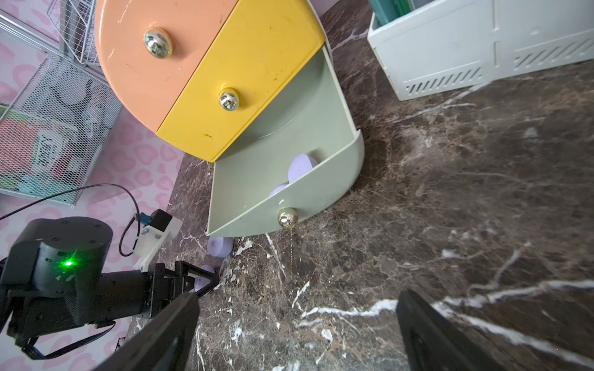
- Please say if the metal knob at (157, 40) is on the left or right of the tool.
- Left.
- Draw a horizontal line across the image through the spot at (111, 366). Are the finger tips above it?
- Yes.
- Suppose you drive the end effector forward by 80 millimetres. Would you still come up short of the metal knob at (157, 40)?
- Yes.
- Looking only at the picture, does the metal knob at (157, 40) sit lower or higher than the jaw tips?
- Higher.
